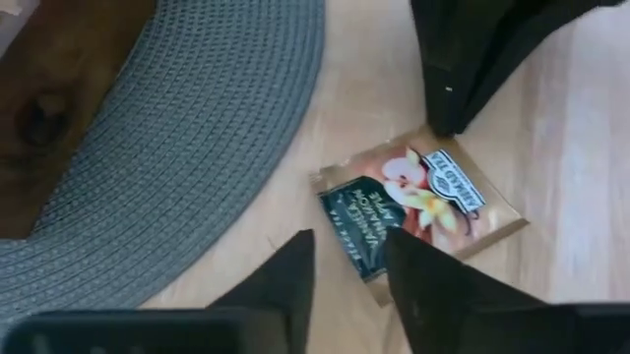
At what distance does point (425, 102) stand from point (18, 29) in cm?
17.2

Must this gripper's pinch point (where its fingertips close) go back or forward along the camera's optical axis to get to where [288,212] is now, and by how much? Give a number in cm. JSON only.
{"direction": "forward", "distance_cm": 3.9}

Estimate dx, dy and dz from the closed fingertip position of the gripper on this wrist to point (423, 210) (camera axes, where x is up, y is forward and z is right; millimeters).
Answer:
(5, 36, 38)

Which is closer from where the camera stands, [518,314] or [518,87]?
[518,314]

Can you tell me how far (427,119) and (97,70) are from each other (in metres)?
0.162

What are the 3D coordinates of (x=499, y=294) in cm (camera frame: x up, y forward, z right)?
(-2.2, 6.1, 3.5)

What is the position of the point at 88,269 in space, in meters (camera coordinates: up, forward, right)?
(-0.040, 0.140, -0.102)

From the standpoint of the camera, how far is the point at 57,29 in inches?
5.02

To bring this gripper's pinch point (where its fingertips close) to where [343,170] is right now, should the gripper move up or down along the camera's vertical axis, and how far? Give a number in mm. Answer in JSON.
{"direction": "up", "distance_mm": 24}

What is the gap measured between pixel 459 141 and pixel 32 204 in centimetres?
20.2

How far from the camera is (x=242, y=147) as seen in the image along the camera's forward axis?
0.511 ft

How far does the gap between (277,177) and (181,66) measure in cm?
8.0

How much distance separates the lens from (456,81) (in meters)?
0.134

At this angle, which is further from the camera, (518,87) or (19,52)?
(518,87)

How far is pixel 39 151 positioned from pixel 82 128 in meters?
0.022

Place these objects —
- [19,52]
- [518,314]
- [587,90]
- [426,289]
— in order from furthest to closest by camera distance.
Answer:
[587,90]
[19,52]
[426,289]
[518,314]

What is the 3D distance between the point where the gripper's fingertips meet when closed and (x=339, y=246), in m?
0.037

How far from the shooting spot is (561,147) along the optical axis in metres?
0.159

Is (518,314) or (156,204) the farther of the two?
(156,204)

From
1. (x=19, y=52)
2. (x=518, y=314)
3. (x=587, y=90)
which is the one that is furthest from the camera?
(x=587, y=90)

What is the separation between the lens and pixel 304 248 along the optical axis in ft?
0.288

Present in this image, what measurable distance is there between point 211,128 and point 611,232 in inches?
7.78

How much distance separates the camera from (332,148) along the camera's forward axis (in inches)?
6.19

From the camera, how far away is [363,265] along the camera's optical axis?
14.0 centimetres

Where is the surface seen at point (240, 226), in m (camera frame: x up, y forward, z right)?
(-0.021, 0.147, -0.036)

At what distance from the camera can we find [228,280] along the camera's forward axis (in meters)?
0.141

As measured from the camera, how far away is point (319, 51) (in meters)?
0.170
